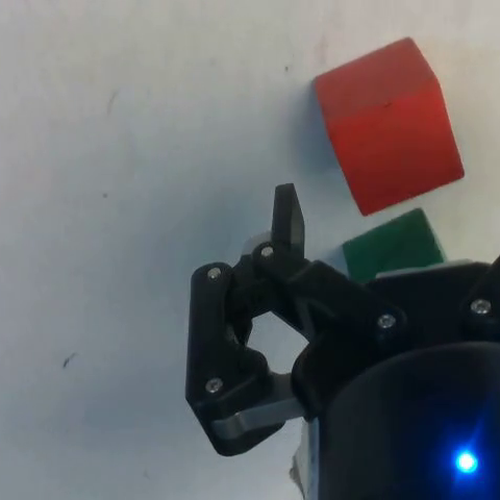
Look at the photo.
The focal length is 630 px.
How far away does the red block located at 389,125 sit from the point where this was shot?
25.5 centimeters
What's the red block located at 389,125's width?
4.8 centimeters
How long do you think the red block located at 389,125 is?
6.8 centimeters
